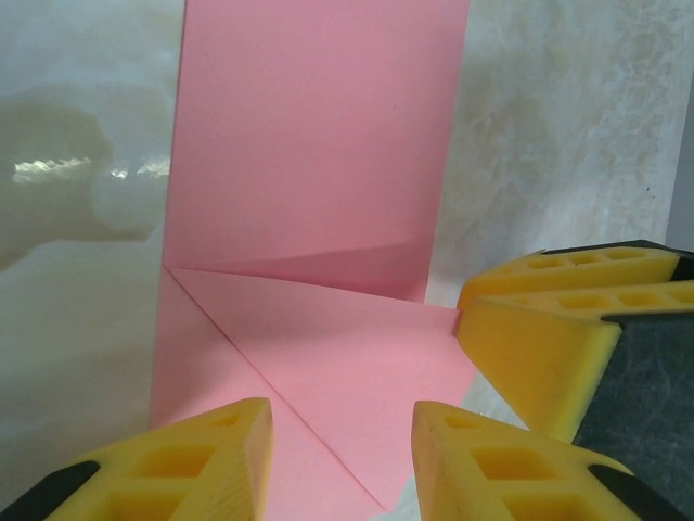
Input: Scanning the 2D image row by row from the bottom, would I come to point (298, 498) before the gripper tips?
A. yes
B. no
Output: A. yes
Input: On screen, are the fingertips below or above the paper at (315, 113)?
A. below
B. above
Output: A. below
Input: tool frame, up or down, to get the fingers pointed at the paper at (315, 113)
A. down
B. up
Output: B. up
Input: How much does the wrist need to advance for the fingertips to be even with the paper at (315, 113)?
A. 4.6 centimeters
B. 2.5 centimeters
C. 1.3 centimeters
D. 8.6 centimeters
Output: A. 4.6 centimeters
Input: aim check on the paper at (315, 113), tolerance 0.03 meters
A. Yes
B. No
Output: B. No
